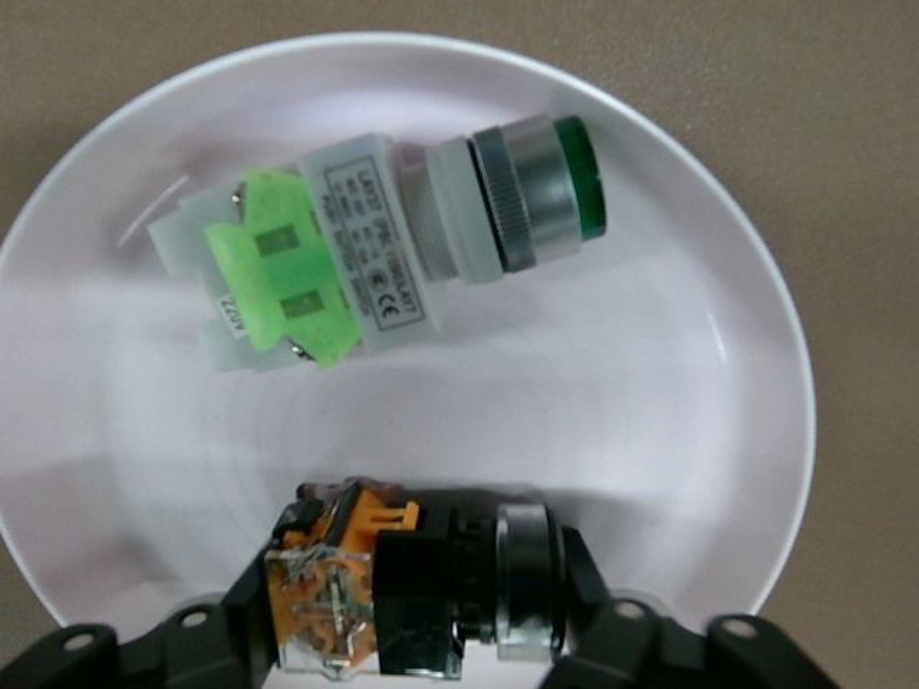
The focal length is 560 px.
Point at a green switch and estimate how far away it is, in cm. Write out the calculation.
Location: (375, 251)
Edge pixels: (210, 297), (599, 167)
Apparent span = √((599 − 210)² + (297 − 167)²) = 410 px
Physical span ≈ 7.7 cm
Depth = focal length × physical span ÷ apparent span = 560 × 7.7 ÷ 410 = 10.5 cm
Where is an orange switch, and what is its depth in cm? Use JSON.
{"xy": [411, 587], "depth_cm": 12.0}
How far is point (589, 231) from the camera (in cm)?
10.2
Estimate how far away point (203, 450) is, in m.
0.140
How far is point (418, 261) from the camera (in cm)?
9.9
